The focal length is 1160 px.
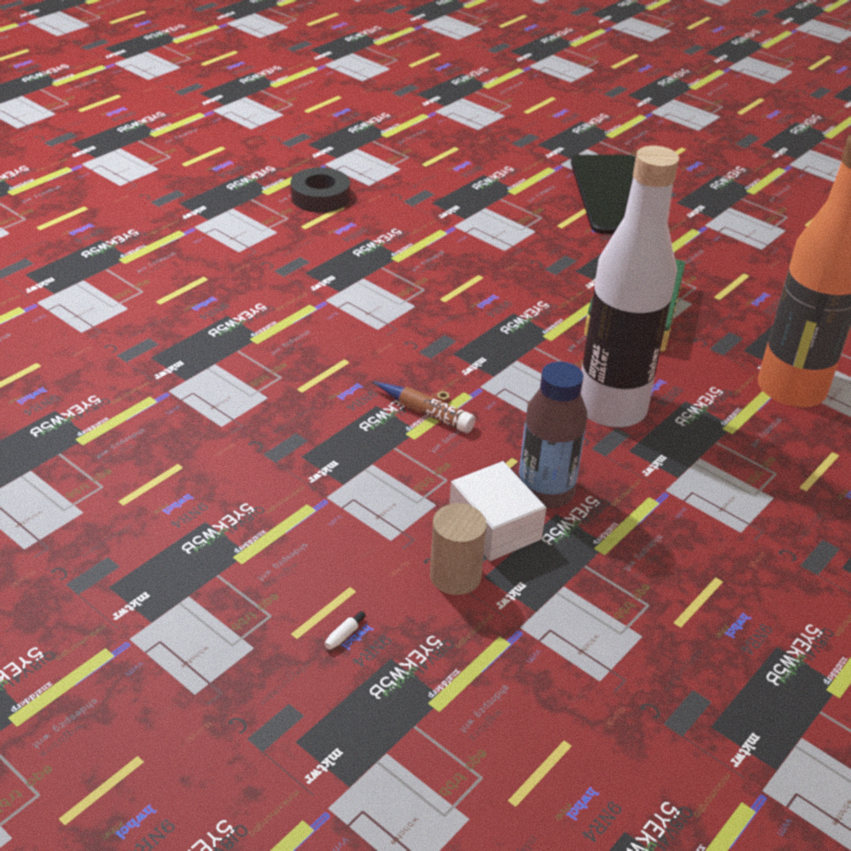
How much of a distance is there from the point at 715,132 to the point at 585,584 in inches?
29.65

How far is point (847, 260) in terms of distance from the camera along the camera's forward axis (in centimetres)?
89.9

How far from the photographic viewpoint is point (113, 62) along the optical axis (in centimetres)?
146.6

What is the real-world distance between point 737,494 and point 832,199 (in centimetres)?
23.8

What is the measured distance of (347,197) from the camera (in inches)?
47.88

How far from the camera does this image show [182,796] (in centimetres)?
69.1

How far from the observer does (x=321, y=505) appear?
34.68 inches

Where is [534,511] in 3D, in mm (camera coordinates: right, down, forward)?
(78, 62, 835)

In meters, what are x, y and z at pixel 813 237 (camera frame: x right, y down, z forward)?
(0.303, -0.146, 0.908)

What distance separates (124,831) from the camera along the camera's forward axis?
672mm

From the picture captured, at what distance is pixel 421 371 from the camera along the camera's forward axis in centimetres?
101.0

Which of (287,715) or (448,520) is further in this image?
(448,520)

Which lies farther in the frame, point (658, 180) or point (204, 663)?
point (658, 180)

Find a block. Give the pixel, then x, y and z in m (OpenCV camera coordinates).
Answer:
(501, 508), at (0.055, 0.059, 0.835)

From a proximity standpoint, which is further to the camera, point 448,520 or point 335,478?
point 335,478

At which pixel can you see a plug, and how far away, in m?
(344, 631), 0.779 m

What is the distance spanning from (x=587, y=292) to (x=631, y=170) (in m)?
0.240

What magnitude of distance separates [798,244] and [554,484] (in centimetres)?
27.9

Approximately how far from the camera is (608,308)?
89.7 cm
